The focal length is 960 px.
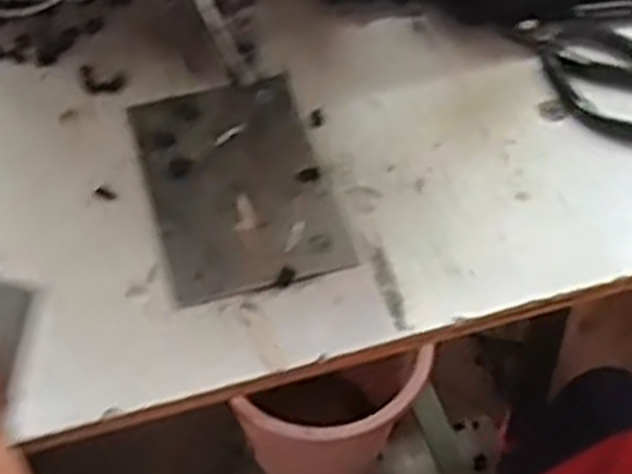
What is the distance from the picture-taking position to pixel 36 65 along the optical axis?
55.8 cm

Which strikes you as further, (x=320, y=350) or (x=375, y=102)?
(x=375, y=102)

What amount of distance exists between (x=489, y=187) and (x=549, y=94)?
0.074 m

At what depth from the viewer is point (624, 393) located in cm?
67.2

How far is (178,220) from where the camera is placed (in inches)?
19.35

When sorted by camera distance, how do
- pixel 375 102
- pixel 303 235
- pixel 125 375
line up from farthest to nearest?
pixel 375 102 → pixel 303 235 → pixel 125 375

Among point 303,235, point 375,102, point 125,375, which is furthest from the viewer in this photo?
point 375,102

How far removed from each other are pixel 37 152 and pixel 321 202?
160 mm

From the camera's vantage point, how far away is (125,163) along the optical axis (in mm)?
515

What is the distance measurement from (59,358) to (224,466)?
0.658 metres

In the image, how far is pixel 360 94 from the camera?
55.0 cm

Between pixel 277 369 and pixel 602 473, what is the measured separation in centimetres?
24.5

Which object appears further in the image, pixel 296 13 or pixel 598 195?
pixel 296 13

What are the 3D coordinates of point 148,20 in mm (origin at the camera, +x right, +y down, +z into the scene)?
(-101, -130, 575)

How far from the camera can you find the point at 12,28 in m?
0.574

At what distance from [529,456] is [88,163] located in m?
0.409

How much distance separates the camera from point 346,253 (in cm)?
48.0

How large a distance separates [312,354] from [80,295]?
118mm

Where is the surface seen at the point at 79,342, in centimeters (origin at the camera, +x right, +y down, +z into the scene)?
(-11.2, 5.0, 44.8)

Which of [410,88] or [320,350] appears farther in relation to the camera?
[410,88]

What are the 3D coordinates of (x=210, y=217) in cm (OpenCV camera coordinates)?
(-5.5, -1.0, 49.3)

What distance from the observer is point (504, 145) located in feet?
1.731

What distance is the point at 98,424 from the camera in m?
0.424
